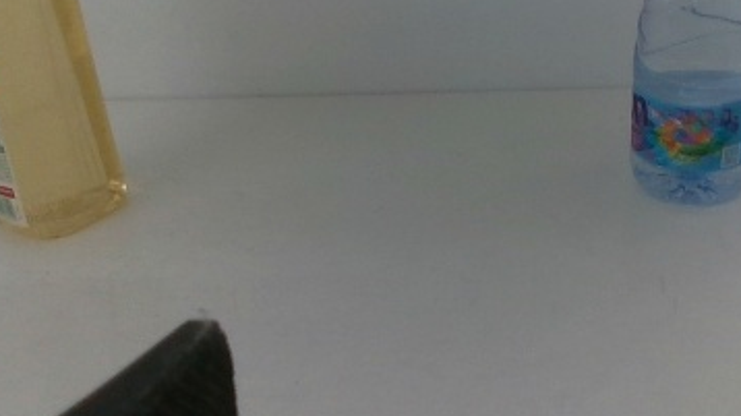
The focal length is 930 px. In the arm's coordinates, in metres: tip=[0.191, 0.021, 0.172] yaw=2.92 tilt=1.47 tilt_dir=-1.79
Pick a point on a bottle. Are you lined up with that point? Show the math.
Bottle: at (3, 17)
Where the gripper would land if lowered straight down: below the picture
Error right in the picture ~ -0.229 m
Error up in the picture ~ 0.332 m
Picture right, in the arm's axes = (cos(yaw), sin(yaw)) = (cos(2.92), sin(2.92)) = (-0.976, 0.220)
Picture up, in the arm's axes = (-sin(yaw), cos(yaw)) = (-0.220, -0.976)
Move = error right * picture right + error up * picture up = -0.229 * (-0.976, 0.220) + 0.332 * (-0.220, -0.976) = (0.150, -0.374) m
Goal = tip + move = (0.191, 0.021) + (0.150, -0.374) = (0.341, -0.353) m
Length of the move = sqrt(0.150**2 + (-0.374)**2) = 0.403 m
Lined up (within 0.02 m)? 0.403 >= 0.02, so no
